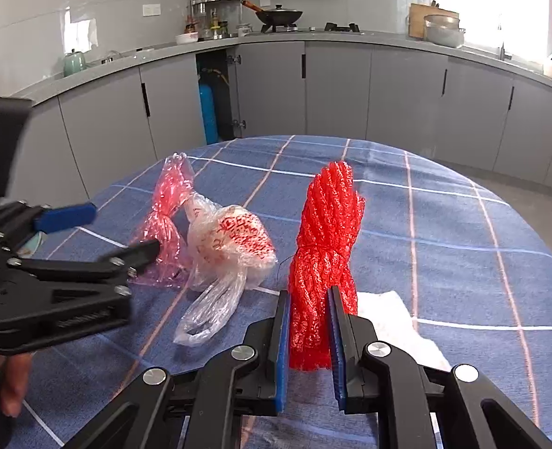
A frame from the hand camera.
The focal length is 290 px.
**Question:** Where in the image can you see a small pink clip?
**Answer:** I can't tell, because I don't see any small pink clip.

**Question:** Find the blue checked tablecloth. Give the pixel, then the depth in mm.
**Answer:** x=473, y=246, 230 millimetres

